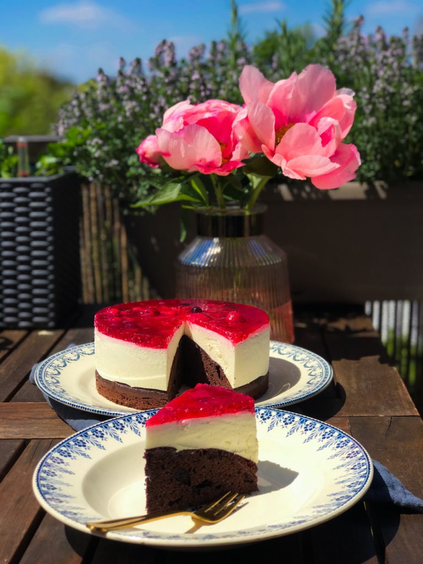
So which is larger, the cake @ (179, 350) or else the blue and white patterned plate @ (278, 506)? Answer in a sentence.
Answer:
Measured along its longest side, the larger of the cake @ (179, 350) and the blue and white patterned plate @ (278, 506) is the blue and white patterned plate.
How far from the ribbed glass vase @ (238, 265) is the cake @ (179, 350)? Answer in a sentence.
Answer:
As the crow flies, the cake @ (179, 350) to the ribbed glass vase @ (238, 265) is 6 in.
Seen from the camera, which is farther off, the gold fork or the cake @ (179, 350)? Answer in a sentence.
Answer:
Between the cake @ (179, 350) and the gold fork, the one that lies farther from the camera is the cake.
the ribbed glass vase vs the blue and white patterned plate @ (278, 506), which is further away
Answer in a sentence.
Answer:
Of the ribbed glass vase and the blue and white patterned plate @ (278, 506), the one farther from the camera is the ribbed glass vase.
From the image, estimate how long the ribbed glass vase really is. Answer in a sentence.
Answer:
At its longest, the ribbed glass vase measures roughly 6 in.
